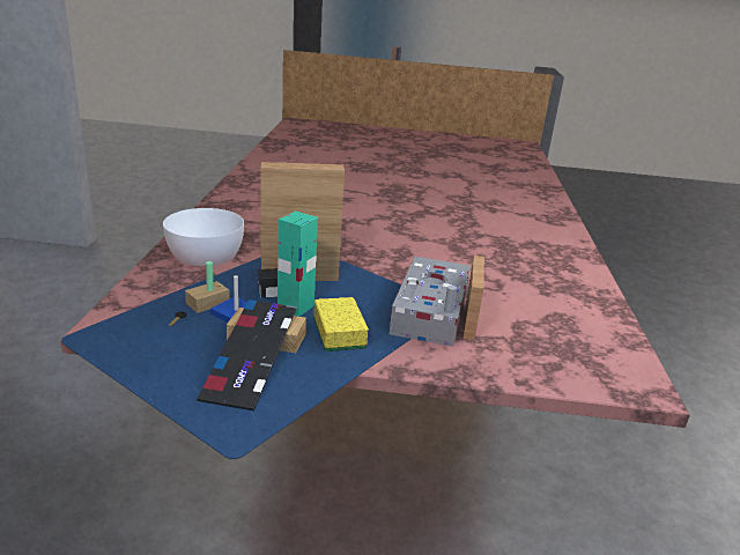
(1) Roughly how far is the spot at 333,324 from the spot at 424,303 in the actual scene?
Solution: 0.168 m.
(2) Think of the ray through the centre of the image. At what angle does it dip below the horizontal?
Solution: 27 deg.
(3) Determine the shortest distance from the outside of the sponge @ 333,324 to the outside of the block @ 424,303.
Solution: 0.051 m.
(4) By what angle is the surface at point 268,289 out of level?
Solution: 90 deg.
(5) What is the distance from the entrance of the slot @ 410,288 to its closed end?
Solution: 0.008 m.
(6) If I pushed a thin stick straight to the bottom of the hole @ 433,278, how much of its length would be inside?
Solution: 0.012 m.
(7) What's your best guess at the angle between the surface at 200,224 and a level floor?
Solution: 76 deg.
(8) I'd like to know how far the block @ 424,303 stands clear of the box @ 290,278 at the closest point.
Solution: 0.154 m.
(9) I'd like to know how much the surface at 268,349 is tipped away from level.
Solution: 12 deg.
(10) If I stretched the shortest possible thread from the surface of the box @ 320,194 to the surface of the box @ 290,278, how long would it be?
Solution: 0.075 m.
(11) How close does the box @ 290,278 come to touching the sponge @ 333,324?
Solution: 0.024 m.
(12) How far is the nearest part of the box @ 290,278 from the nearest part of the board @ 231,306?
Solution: 0.042 m.
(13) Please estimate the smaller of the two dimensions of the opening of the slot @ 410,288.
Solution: 0.021 m.
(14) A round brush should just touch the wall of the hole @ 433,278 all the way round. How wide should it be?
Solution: 0.051 m.
